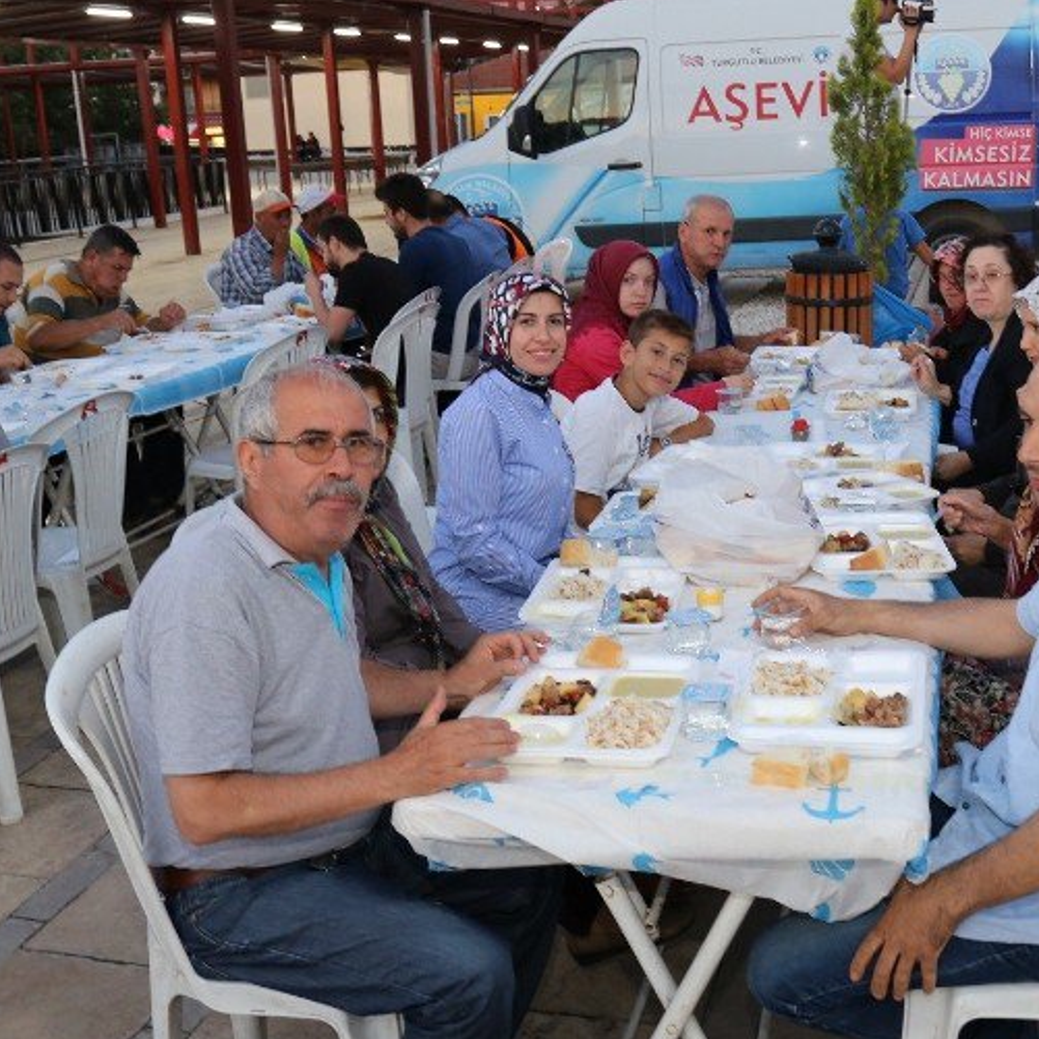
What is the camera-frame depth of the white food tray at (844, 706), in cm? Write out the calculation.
Opposite edges: (731, 706), (934, 706)
Physical span across the view ≈ 31.9 cm
Span in pixels = 934 − 731 = 203 px
Focal length ≈ 1360 px
Distance = focal length × physical span ÷ span in pixels = 1360 × 31.9 ÷ 203 = 213.7 cm
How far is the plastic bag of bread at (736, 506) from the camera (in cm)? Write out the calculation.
Opposite edges: (653, 516), (814, 516)
Physical span across the view ≈ 34.3 cm
Span in pixels = 814 − 653 = 161 px
Distance = focal length × physical span ÷ span in pixels = 1360 × 34.3 ÷ 161 = 289.7 cm
